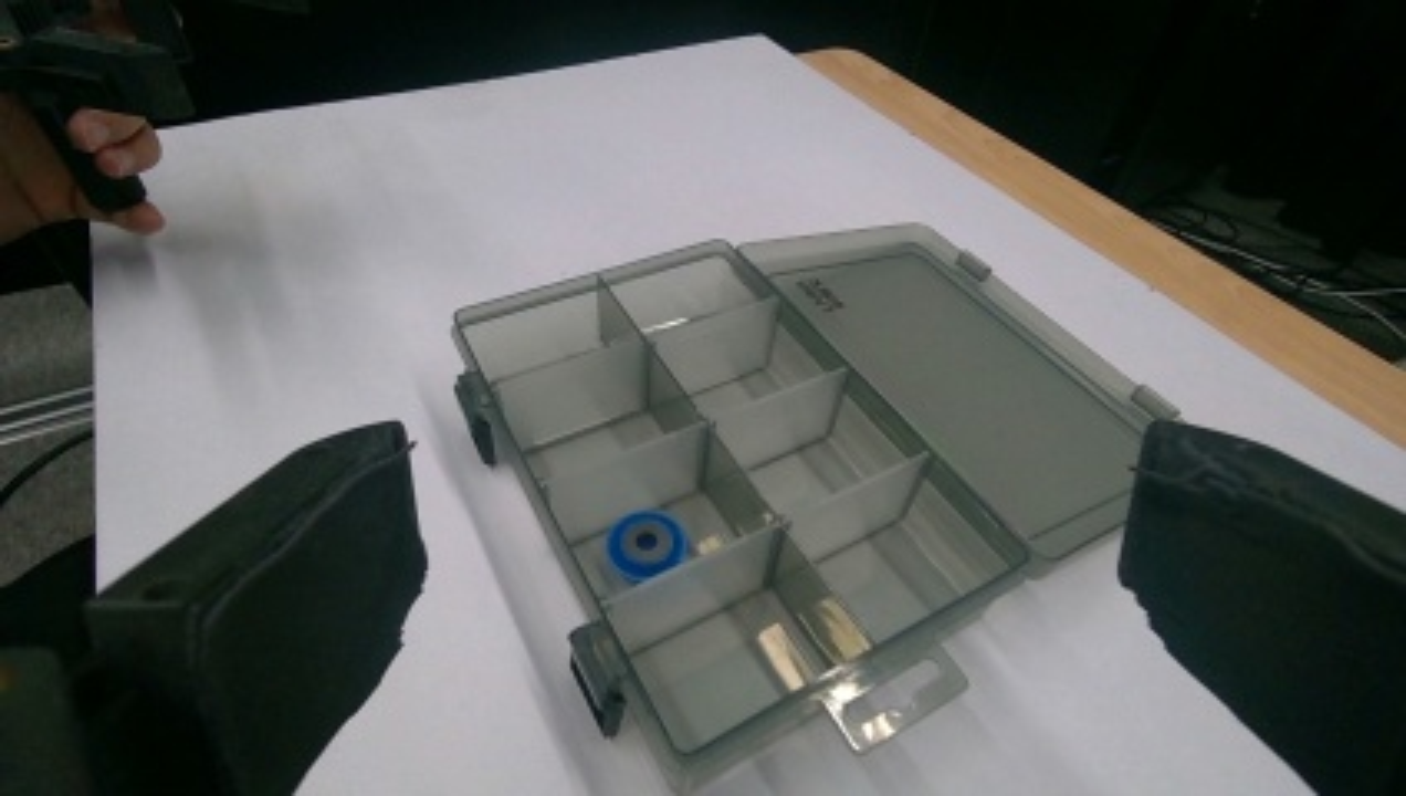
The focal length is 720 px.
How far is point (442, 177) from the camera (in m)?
0.44
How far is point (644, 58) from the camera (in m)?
0.58
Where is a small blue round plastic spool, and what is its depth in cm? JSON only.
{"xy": [648, 542], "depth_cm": 26.2}
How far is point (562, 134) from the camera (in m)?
0.48
